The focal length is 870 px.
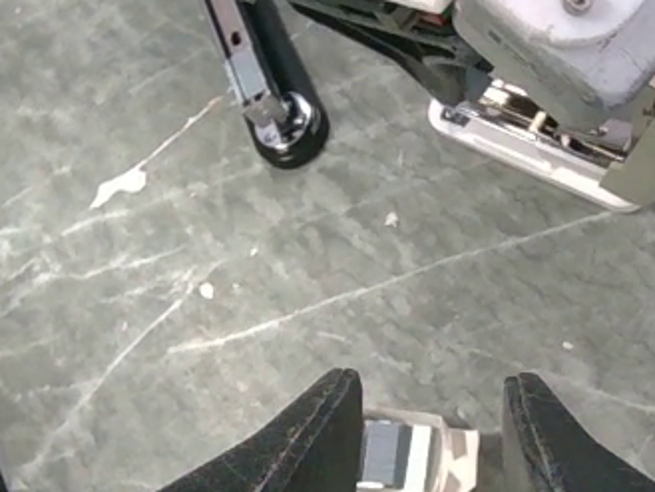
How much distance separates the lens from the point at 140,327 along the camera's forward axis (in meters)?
0.426

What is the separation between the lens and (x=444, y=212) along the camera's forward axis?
1.222ft

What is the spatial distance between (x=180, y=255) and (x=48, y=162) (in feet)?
0.355

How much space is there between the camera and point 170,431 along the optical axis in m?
0.399

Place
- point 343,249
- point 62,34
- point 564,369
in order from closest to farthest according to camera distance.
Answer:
point 564,369
point 343,249
point 62,34

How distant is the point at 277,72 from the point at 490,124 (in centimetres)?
11.8

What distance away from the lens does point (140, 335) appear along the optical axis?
424mm

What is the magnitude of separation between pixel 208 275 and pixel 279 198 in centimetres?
4.9

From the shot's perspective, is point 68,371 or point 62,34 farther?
point 62,34

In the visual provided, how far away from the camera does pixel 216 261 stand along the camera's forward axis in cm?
41.8

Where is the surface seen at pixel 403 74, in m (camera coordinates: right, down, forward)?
(0.036, -0.079, 0.406)

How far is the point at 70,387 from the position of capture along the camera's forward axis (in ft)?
1.419

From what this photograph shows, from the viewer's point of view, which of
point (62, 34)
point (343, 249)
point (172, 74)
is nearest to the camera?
point (343, 249)

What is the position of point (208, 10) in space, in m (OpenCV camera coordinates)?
(-0.056, -0.113, 0.436)

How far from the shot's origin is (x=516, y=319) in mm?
342

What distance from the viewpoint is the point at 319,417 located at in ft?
0.395

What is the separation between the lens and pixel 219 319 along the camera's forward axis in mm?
407

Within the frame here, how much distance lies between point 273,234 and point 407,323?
8.2 centimetres

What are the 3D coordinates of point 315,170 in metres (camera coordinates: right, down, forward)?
(-0.004, -0.035, 0.410)

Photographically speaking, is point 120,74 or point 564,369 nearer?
point 564,369

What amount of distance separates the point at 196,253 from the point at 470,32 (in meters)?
0.265

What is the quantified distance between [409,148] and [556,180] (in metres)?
0.074

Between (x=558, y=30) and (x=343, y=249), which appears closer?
(x=558, y=30)
